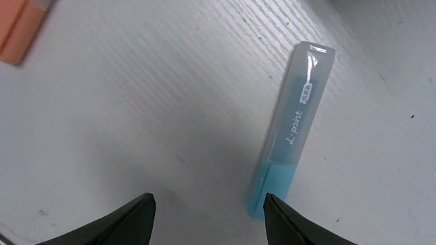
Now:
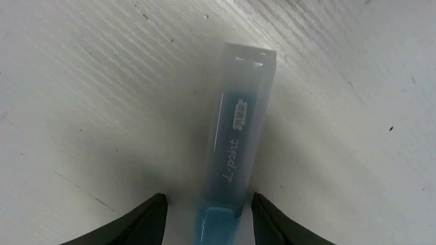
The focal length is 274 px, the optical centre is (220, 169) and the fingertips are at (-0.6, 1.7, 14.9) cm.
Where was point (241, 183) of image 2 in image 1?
[299, 147]
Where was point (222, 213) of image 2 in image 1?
[282, 169]
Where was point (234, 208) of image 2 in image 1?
[291, 165]
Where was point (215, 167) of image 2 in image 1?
[281, 132]
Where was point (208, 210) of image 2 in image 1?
[270, 166]
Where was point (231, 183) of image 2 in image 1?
[292, 146]
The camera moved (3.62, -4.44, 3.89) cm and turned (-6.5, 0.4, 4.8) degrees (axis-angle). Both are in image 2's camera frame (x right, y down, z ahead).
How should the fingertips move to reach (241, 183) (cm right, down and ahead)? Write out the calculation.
In image 1: (299, 147)
Lens distortion: small
Corrected for the turn = (299, 147) rotated by (6.5, -0.4, -4.8) degrees = (295, 109)
Shift in y = 109 - 183 = -74 px
Pixels from centre = 109 - 169 = -60 px
Depth = (focal length × move down - pixels from centre × move ahead) / shift = (274 × (-4.44) - (-60) × 3.89) / (-74) = (-1216.56 - (-233.4)) / (-74) = -983.16 / (-74) = 13.3 cm
Right of the camera = (x - centre x) × depth / focal length = (241 - 220) × 13.3 / 274 = 1.0 cm
Down from the camera = (y - centre y) × depth / focal length = (183 - 169) × 13.3 / 274 = 0.7 cm
Offset = (right, down, depth) - fingertips = (1.0, 0.7, 13.3) - (-0.6, 1.7, 14.9) = (1.6, -1.0, -1.6) cm
Between the fingers? no
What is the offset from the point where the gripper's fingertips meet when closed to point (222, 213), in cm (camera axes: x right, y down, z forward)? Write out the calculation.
In image 1: (282, 169)
Lens distortion: small
Corrected for the turn = (282, 169) rotated by (6.5, -0.4, -4.8) degrees = (279, 133)
Shift in y = 133 - 213 = -80 px
Pixels from centre = 133 - 169 = -36 px
Depth = (focal length × move down - pixels from centre × move ahead) / shift = (274 × (-4.44) - (-36) × 3.89) / (-80) = (-1216.56 - (-140.04)) / (-80) = -1076.52 / (-80) = 13.5 cm
Right of the camera = (x - centre x) × depth / focal length = (222 - 220) × 13.5 / 274 = 0.1 cm
Down from the camera = (y - centre y) × depth / focal length = (213 - 169) × 13.5 / 274 = 2.2 cm
Offset = (right, down, depth) - fingertips = (0.1, 2.2, 13.5) - (-0.6, 1.7, 14.9) = (0.7, 0.5, -1.4) cm
Between the fingers? yes
